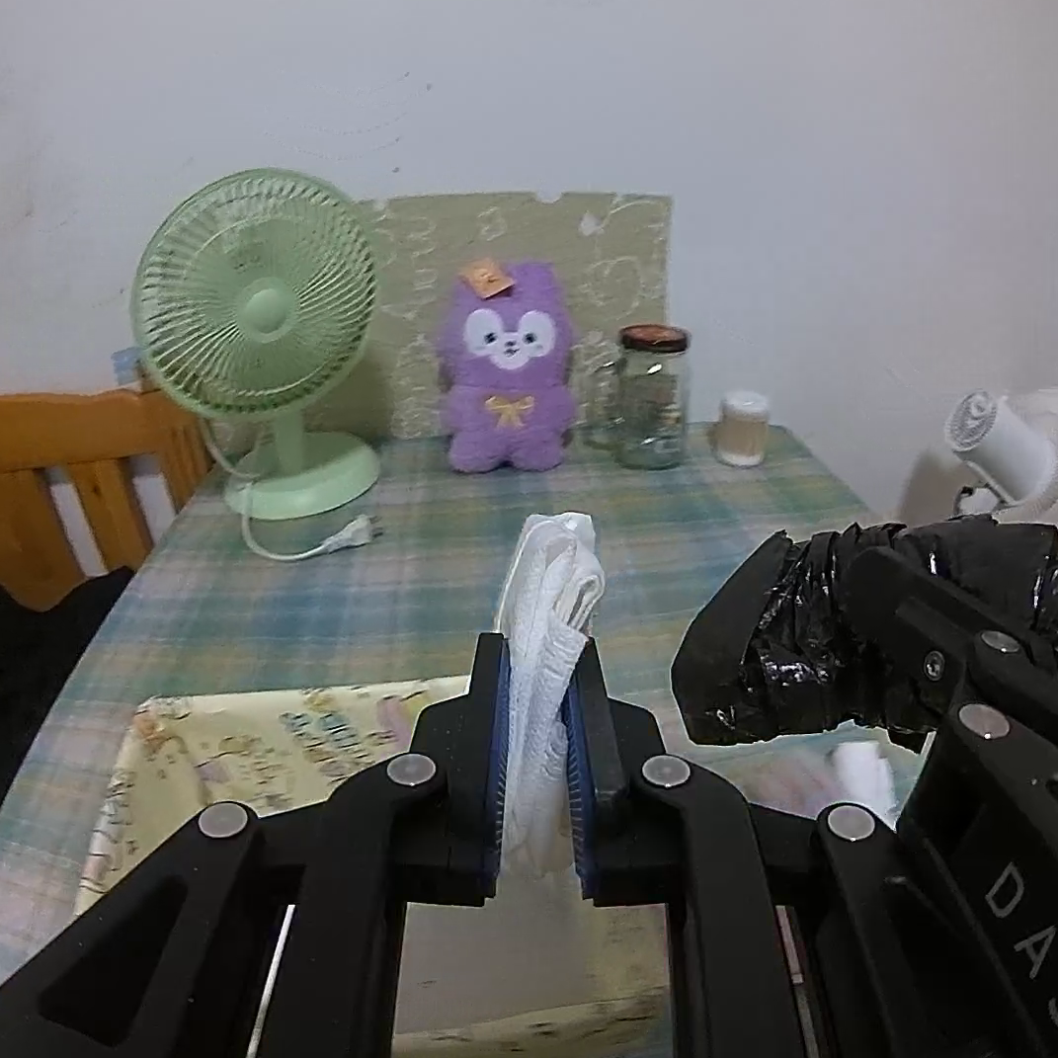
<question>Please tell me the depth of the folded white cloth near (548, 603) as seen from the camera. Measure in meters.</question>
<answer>0.113 m.</answer>
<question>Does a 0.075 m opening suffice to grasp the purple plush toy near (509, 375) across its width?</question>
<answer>Nope.</answer>
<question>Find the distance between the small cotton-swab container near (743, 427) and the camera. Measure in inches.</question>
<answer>24.4 in.</answer>
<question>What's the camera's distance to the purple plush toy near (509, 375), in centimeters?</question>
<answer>59.3 cm.</answer>
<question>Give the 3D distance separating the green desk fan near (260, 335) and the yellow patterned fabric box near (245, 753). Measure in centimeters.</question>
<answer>32.3 cm.</answer>
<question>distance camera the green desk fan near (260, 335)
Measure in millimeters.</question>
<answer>434 mm.</answer>
